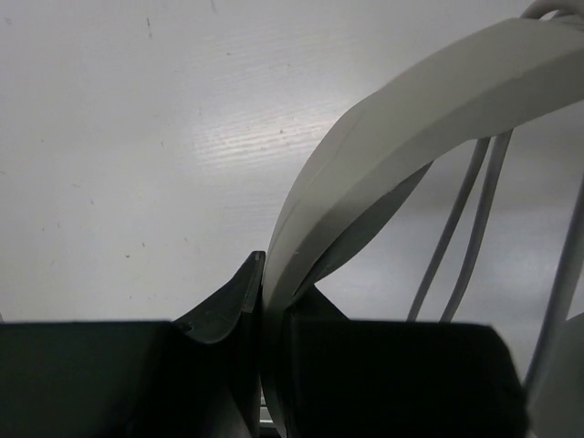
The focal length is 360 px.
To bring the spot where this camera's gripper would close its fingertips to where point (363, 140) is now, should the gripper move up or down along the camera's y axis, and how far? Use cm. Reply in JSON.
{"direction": "up", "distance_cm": 3.4}

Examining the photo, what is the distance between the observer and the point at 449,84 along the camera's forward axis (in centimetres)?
6.9

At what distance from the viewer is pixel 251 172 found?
334mm

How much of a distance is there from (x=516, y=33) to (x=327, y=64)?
0.801 ft

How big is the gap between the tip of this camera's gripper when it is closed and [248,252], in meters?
0.21

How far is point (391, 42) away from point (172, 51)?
19.1 cm

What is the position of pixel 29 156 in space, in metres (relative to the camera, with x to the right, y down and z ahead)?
(-0.283, -0.071, 0.382)

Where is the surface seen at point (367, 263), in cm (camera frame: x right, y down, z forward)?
(7.0, 3.8, 33.3)

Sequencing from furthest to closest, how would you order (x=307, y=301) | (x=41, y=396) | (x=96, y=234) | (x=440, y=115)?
(x=96, y=234) → (x=307, y=301) → (x=440, y=115) → (x=41, y=396)

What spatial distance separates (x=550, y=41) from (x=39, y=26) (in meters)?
0.43

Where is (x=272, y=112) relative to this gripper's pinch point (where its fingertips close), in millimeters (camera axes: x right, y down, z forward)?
(-11, -113, 166)

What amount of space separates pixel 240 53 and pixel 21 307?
1.354ft

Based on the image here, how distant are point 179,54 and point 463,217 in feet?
0.94

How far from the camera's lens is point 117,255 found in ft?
1.29

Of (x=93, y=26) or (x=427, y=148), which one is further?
(x=93, y=26)

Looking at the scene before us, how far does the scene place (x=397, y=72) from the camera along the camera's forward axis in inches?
11.25

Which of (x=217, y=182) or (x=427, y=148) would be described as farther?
(x=217, y=182)

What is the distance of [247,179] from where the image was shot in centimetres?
33.6

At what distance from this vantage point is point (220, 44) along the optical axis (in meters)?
0.31

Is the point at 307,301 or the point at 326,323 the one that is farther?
the point at 307,301

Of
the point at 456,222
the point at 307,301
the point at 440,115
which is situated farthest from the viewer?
the point at 456,222

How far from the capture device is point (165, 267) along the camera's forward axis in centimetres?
38.3

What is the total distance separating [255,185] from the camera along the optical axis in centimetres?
33.6

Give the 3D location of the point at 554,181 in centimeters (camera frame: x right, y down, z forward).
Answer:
(20.8, -3.3, 28.1)

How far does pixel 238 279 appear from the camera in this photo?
0.11m

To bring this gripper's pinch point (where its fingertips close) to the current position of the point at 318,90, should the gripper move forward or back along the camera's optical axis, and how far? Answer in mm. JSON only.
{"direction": "forward", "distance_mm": 153}

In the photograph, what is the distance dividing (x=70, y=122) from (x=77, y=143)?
0.02 metres
